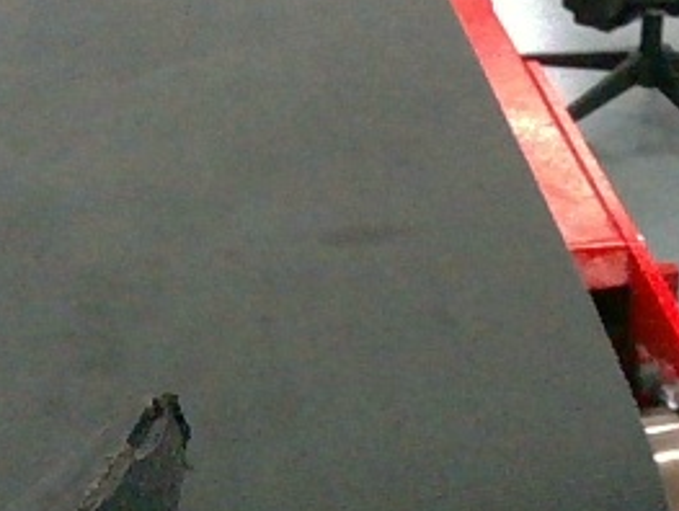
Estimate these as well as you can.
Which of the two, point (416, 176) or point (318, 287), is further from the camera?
Point (416, 176).

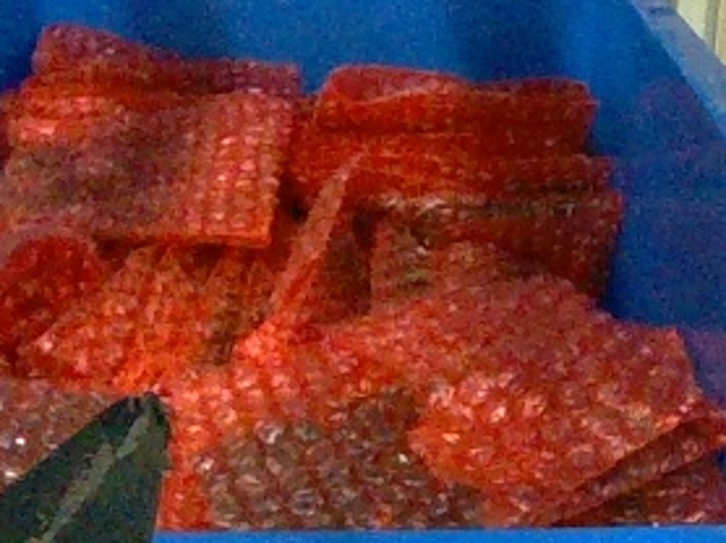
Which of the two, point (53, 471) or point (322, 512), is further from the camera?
Point (322, 512).

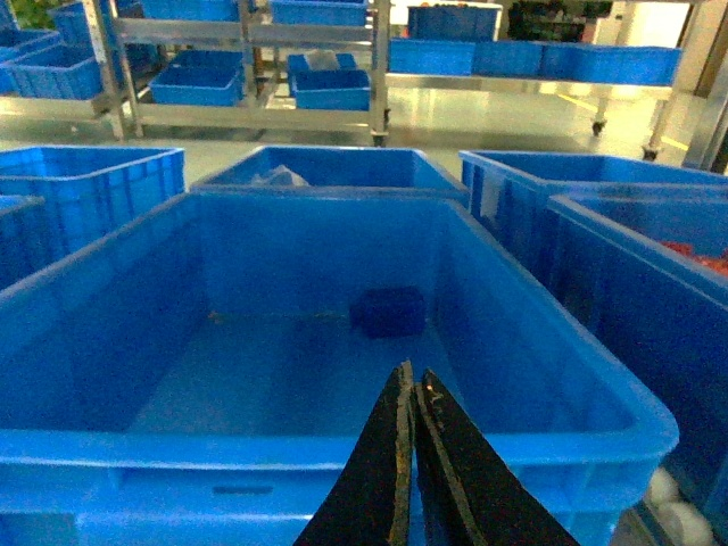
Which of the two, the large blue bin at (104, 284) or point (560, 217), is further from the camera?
Point (560, 217).

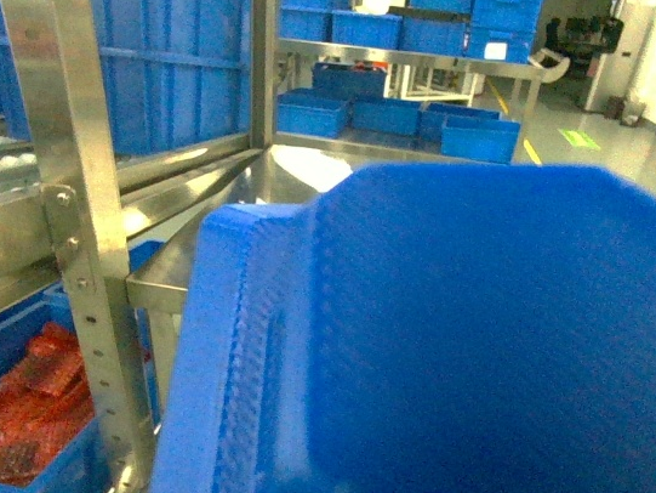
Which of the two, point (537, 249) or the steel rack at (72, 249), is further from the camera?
The steel rack at (72, 249).

